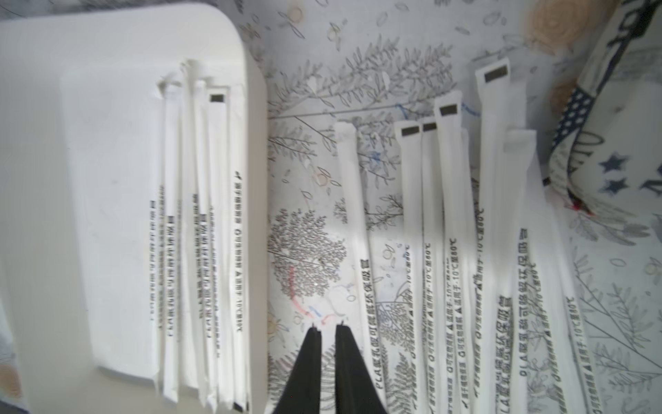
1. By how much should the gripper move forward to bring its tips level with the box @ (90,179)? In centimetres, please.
The box @ (90,179): 10.9 centimetres.
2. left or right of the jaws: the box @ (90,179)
Easy: left.
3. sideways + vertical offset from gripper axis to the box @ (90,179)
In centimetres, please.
The gripper should go 18.9 centimetres left and 2.4 centimetres up.
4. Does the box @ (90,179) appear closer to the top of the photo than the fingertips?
Yes.
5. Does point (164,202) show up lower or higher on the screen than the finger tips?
Point (164,202) is higher in the shot.
